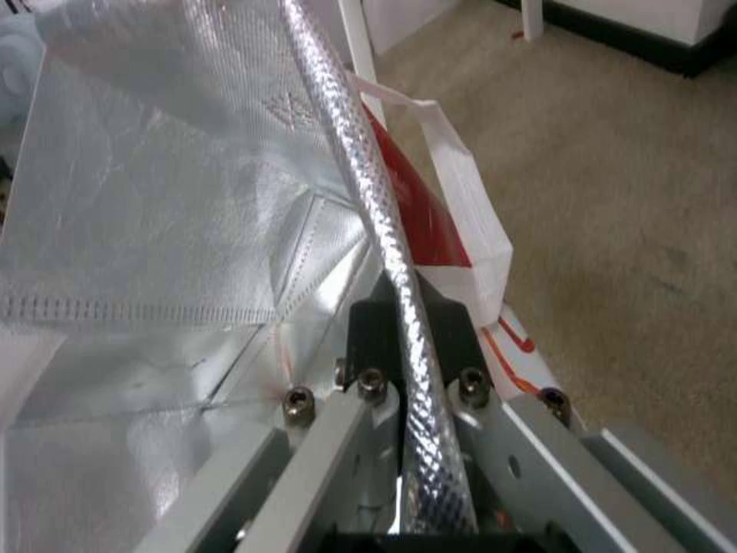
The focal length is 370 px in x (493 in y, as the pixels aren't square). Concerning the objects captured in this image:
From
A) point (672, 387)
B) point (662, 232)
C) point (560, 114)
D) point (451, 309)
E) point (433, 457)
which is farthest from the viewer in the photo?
point (560, 114)

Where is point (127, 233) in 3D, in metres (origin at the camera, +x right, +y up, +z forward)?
(-0.141, 0.020, 0.216)

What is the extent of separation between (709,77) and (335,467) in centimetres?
106.3

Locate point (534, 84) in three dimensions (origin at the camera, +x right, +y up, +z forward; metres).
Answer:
(0.441, 0.389, 0.979)

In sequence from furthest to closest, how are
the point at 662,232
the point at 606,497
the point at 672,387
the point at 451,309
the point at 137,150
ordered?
the point at 662,232 > the point at 672,387 > the point at 137,150 > the point at 451,309 > the point at 606,497

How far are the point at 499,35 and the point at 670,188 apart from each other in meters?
0.690

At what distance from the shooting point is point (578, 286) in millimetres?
639

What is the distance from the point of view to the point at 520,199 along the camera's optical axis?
78.9 centimetres

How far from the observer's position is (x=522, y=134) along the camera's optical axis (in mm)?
896

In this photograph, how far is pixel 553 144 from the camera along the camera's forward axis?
838 millimetres

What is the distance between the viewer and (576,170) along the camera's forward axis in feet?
2.544

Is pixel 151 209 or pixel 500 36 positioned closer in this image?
pixel 151 209

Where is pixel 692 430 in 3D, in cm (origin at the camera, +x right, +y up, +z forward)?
(41.6, -14.5, 47.3)

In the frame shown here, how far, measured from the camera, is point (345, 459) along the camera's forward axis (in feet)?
0.250

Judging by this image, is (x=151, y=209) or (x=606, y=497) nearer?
(x=606, y=497)

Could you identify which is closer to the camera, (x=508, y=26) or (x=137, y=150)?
(x=137, y=150)

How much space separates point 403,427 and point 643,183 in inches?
31.87

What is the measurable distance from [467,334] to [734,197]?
31.02 inches

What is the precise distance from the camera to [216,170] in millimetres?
233

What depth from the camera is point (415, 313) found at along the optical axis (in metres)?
0.106

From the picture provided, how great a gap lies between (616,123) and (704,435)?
21.16 inches

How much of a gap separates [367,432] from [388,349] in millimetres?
24

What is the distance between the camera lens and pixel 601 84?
2.893ft
